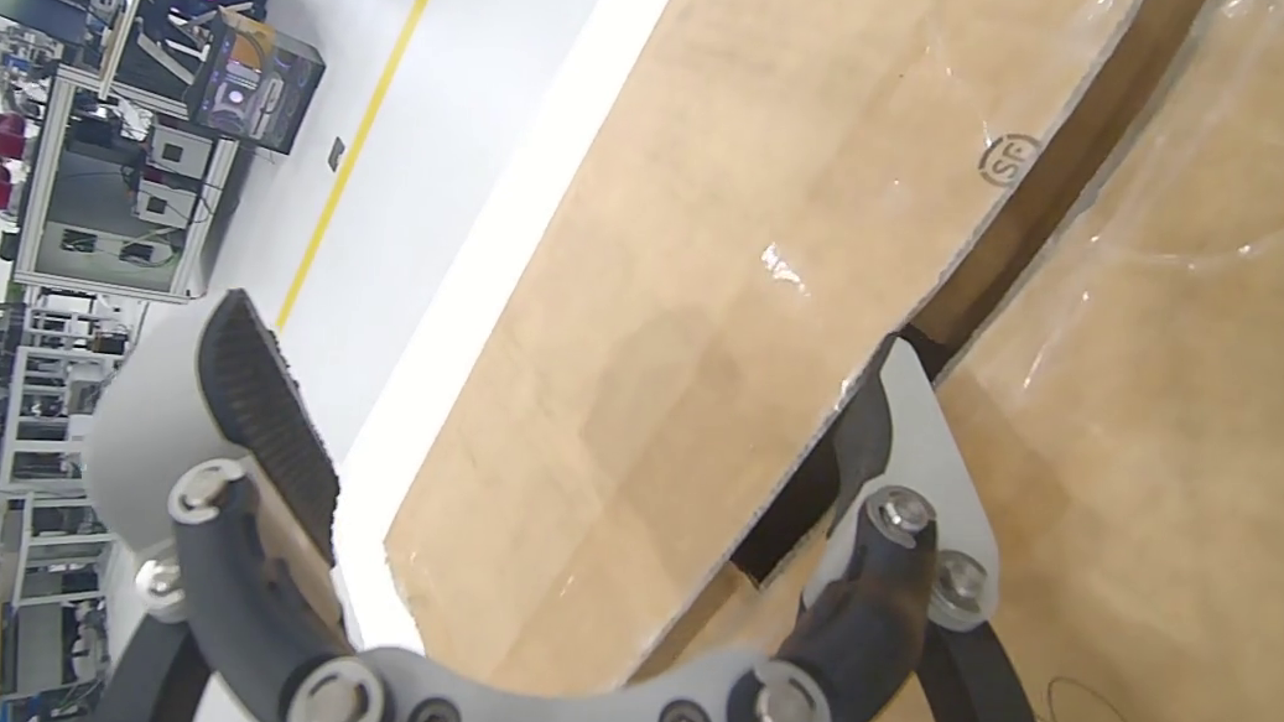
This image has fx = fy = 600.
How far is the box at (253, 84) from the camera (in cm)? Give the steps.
True span: about 50.7 cm
Edge pixels: (234, 137), (274, 28)
Apparent span = sqrt((274 - 234)^2 + (137 - 28)^2) = 116 px
Distance = focal length * true span / apparent span = 600 * 50.7 / 116 = 262.2 cm
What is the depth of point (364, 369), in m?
1.91
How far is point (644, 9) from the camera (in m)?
0.41
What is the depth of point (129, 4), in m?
2.30
